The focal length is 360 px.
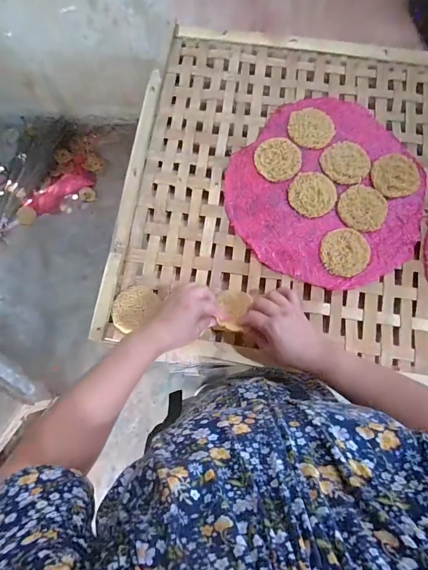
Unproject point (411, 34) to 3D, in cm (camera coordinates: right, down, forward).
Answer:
(39.1, -49.7, 70.8)

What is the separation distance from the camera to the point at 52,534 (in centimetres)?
23.9

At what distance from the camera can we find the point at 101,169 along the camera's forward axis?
145.4cm

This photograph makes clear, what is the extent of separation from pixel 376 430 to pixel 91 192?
1404mm

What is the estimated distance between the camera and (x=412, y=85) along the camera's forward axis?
66.2 centimetres

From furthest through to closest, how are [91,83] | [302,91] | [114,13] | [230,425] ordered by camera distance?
[91,83]
[114,13]
[302,91]
[230,425]

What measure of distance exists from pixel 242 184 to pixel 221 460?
0.453 meters

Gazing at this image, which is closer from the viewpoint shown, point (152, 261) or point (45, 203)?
point (152, 261)

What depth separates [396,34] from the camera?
70.7 centimetres

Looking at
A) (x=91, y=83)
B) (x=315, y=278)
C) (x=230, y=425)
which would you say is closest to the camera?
(x=230, y=425)

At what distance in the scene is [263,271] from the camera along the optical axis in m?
0.583

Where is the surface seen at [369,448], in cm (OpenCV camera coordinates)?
(12.5, 13.1, 28.5)

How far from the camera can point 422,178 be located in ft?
1.993

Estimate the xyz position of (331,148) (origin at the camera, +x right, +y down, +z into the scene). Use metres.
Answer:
(0.206, -0.239, 0.622)

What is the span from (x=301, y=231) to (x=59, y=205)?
1114 mm

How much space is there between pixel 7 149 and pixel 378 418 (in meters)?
1.667

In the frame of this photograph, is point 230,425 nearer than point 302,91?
Yes

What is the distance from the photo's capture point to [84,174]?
142.2 centimetres

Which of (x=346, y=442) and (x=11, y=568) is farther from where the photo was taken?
(x=346, y=442)

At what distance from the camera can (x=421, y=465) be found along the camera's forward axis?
267 millimetres

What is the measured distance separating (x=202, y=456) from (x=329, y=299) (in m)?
0.368

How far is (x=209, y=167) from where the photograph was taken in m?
0.622

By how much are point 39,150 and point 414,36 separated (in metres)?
1.321
